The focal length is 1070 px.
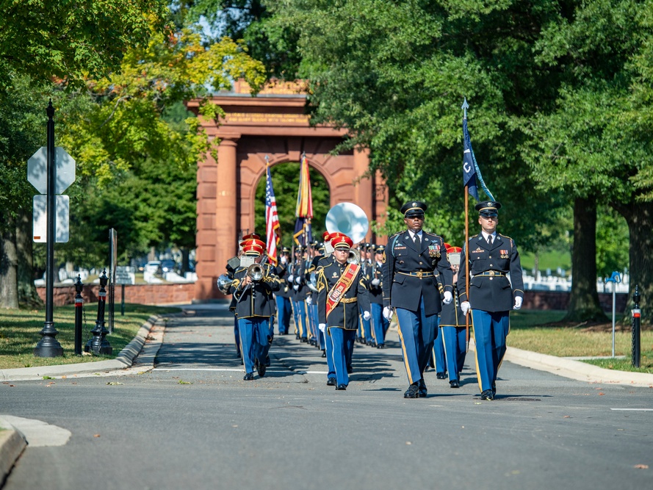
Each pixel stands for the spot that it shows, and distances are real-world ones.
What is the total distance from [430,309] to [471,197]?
56.7 feet

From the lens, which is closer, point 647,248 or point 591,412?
point 591,412

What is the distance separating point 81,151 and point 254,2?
1584 cm

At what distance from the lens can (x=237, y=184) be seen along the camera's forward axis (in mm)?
48827

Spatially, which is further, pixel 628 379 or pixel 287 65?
pixel 287 65

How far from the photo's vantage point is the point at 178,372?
15.7m

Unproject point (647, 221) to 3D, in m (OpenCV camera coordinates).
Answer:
(8.05, -0.59, 26.76)

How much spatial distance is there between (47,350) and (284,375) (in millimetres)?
3784

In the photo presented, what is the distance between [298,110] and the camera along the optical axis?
4855 centimetres

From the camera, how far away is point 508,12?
25549 millimetres

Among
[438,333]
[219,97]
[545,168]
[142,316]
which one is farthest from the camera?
[219,97]

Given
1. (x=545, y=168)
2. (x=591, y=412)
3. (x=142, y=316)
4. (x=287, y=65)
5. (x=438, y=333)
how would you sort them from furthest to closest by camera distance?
(x=287, y=65)
(x=142, y=316)
(x=545, y=168)
(x=438, y=333)
(x=591, y=412)

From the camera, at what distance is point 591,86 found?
24.1 m

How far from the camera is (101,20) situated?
54.9 feet

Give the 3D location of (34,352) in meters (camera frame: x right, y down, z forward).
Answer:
(-4.51, 1.67, 16.61)

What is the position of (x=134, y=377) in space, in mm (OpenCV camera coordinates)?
(-2635, 1828, 14740)

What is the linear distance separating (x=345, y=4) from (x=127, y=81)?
8.24 m

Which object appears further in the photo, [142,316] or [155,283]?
[155,283]

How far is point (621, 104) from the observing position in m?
22.7

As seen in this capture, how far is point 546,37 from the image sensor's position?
934 inches

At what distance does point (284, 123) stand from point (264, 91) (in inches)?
73.3

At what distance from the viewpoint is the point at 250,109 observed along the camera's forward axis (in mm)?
48289

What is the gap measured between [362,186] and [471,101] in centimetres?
2371
